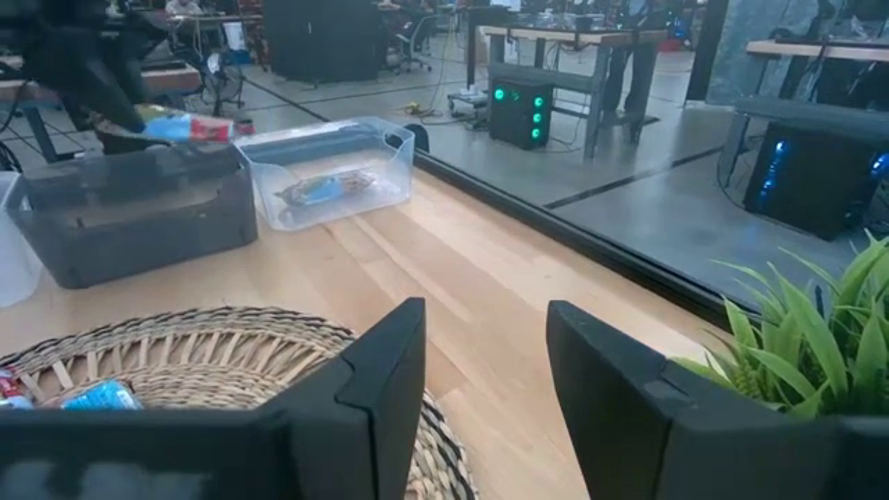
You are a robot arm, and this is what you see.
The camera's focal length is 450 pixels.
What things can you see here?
I can see plastic bins, a round woven mat, colourful packets, a green leafy plant, dark gripper jaws, desks and computer towers with glowing lights.
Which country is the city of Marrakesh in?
Morocco
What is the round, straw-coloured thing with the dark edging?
It looks like a woven mat or shallow tray made of natural fibre.
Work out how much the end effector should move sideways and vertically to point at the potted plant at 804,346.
Right by 0.101 meters; down by 0.021 meters.
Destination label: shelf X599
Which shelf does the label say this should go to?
Shelf X599
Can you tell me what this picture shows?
A gripper's two dark jaws reach over a wooden table with plastic bins, a woven mat and some greenery, while another dark arm holds a colourful packet near the bins and a workshop-like room lies behind.
